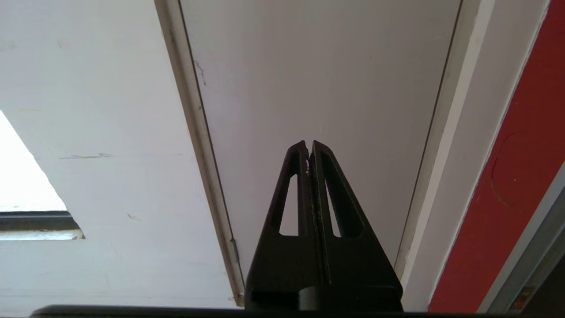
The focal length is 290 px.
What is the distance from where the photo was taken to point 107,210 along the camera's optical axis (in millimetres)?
807

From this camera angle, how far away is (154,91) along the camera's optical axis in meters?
0.600

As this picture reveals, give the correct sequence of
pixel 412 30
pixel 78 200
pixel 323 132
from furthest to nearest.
pixel 78 200 > pixel 323 132 > pixel 412 30

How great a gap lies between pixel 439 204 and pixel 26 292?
147.2 cm

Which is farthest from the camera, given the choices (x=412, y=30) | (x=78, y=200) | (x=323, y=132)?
(x=78, y=200)

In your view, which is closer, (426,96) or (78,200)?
(426,96)

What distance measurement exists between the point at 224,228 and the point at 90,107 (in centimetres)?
46.6

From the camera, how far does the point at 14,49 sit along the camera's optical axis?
1.870ft

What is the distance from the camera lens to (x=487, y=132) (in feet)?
1.967

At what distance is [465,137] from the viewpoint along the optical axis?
61.1 cm

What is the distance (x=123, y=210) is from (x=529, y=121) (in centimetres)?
95.7

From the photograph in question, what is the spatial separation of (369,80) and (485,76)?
0.698ft

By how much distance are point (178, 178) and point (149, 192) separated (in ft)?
0.336

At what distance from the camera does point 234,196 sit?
0.791 meters

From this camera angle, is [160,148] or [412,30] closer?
[412,30]

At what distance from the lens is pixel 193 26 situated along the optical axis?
55.5cm

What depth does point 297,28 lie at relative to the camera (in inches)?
21.56

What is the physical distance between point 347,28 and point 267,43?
0.155 m

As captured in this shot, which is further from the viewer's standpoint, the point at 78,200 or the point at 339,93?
the point at 78,200

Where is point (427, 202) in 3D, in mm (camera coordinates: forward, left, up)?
(741, -376, -104)

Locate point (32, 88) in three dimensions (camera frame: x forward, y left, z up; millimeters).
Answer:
(614, 537, 157)

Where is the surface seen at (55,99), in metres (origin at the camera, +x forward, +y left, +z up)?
(0.624, 0.495, 0.136)

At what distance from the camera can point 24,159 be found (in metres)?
0.828
